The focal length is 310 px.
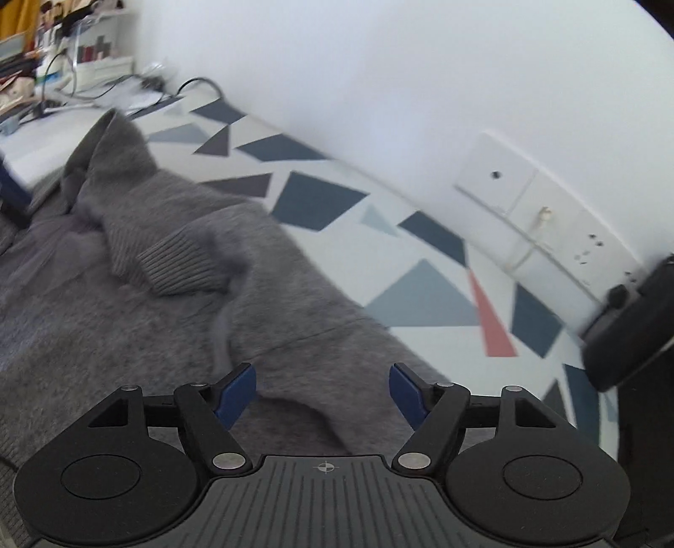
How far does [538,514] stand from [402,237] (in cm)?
37.5

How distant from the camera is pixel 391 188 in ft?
1.518

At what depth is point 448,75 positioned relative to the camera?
1.054 feet

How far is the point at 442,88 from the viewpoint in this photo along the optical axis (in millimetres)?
337

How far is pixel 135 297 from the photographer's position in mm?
217

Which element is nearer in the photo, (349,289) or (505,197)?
(349,289)

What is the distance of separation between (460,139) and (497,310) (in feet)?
0.767

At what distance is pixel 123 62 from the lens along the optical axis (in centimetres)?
58.1

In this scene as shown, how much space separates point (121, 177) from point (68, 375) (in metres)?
0.216

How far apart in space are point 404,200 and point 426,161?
0.233ft

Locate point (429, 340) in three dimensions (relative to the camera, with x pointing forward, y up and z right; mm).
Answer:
(289, -44, 103)

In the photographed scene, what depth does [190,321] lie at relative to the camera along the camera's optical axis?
0.730 feet

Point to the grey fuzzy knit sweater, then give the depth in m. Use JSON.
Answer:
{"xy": [127, 304], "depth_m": 0.212}

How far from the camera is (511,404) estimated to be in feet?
0.249

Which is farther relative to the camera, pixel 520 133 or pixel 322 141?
pixel 322 141

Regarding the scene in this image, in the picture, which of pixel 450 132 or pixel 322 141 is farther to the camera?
pixel 322 141

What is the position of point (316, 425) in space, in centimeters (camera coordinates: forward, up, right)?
(18.6, -8.2, -0.4)

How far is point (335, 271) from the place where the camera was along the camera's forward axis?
1.034 feet
